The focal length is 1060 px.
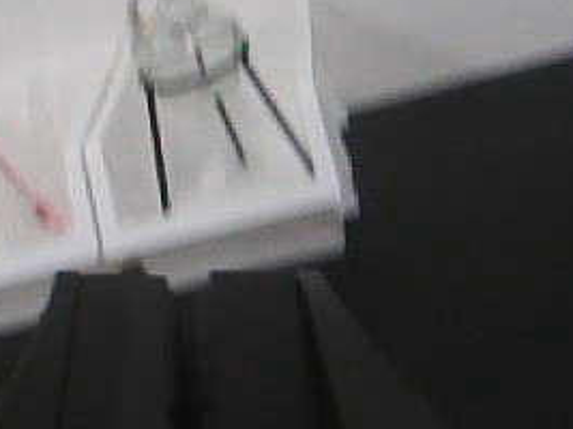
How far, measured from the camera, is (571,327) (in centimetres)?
58.7

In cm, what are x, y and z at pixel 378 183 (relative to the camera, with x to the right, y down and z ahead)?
(6.5, -2.2, 76.2)

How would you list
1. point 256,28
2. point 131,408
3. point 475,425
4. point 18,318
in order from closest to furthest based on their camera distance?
point 131,408
point 475,425
point 18,318
point 256,28

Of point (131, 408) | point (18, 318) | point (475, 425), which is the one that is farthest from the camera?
point (18, 318)

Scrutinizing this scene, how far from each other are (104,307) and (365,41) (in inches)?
30.14

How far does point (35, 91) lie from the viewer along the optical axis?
2.814 ft

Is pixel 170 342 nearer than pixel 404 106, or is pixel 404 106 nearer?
pixel 170 342

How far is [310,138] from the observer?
0.662 meters

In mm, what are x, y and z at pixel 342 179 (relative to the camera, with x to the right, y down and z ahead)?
(35, -23, 683)

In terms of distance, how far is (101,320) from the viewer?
0.105 meters

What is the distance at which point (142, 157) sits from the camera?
2.433 feet

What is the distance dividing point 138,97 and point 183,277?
14.9 cm

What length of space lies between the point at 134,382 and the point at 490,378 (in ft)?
1.615

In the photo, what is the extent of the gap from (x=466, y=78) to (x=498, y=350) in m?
0.331

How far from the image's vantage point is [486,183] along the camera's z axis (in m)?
0.723

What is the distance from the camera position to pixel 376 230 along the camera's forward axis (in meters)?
0.713

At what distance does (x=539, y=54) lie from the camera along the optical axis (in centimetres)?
85.7

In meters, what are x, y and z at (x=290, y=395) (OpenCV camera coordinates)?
(0.000, 0.016, 0.097)

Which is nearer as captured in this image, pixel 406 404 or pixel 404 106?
pixel 406 404

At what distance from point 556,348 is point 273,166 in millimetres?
300

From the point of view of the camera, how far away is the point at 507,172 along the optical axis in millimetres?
729

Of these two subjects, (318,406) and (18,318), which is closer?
(318,406)

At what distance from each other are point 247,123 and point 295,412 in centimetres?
71.4
